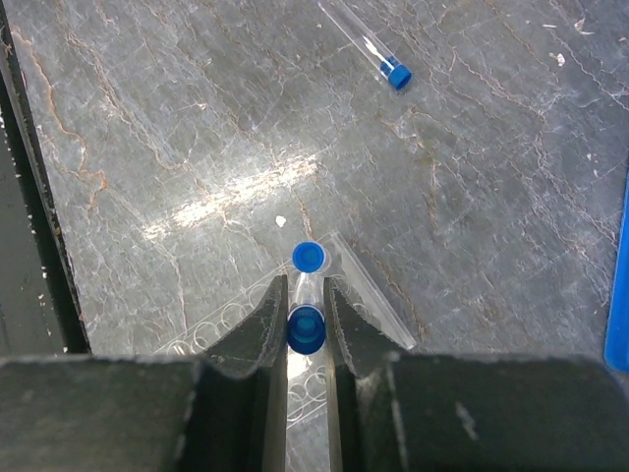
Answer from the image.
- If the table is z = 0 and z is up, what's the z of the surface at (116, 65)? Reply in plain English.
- Relative to the table, the height of the surface at (116, 65) is 0.00m.
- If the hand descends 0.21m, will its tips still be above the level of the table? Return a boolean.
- False
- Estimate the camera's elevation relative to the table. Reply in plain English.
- The camera is 0.24m above the table.
